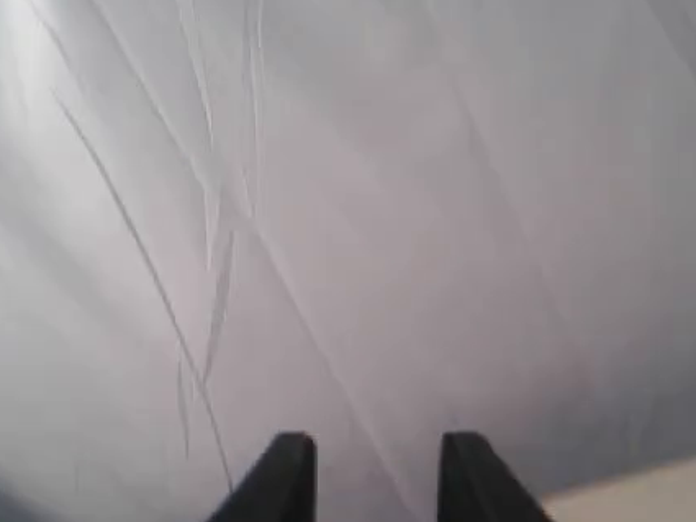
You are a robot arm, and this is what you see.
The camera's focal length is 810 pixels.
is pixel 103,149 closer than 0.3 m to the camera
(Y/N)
N.
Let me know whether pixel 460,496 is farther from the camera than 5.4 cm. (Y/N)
Y.
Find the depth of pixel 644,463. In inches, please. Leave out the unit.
31.0
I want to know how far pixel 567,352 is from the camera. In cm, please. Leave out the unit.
74.8
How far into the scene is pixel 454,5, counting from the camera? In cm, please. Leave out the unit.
66.0
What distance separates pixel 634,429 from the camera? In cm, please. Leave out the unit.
76.6
